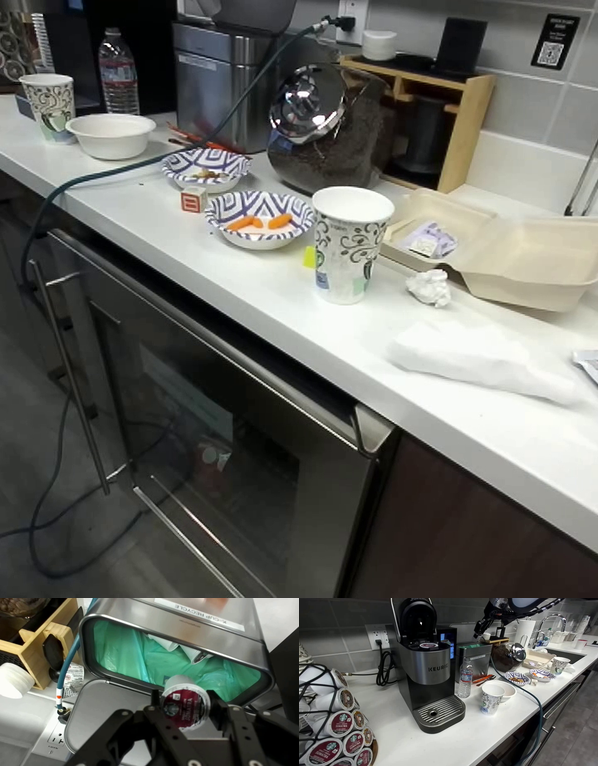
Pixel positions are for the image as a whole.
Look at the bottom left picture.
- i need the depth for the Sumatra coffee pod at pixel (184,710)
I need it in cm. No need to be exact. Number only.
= 16
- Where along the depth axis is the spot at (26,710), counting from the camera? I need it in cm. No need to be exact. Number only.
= 36
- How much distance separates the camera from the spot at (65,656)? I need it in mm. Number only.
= 361
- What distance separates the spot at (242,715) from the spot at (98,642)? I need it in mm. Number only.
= 195
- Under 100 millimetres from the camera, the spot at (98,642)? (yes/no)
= no
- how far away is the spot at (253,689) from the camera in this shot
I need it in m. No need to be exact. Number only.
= 0.23
